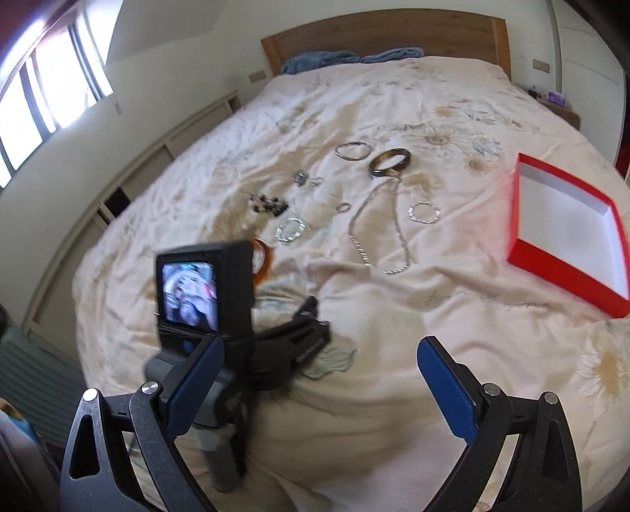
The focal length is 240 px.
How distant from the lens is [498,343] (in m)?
0.16

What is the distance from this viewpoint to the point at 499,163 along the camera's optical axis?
0.29 m

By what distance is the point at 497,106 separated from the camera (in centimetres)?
46.8

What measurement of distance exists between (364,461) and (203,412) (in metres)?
0.12

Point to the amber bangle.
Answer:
(267, 262)

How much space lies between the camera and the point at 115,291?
0.35 m

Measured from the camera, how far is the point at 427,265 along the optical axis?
0.23 metres

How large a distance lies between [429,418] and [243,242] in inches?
7.07

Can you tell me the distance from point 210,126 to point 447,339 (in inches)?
84.18

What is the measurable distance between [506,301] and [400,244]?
137 millimetres

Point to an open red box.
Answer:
(570, 232)

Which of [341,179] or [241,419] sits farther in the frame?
[341,179]

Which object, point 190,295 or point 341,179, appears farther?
point 341,179

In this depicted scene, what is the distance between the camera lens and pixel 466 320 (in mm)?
187

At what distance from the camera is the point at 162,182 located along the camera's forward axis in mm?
713

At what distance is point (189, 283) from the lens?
14.5 centimetres

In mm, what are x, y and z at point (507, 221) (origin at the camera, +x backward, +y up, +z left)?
(-235, 60, -234)

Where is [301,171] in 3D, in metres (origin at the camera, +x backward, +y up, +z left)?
(-0.429, 0.182, 0.037)

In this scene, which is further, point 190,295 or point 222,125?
point 222,125
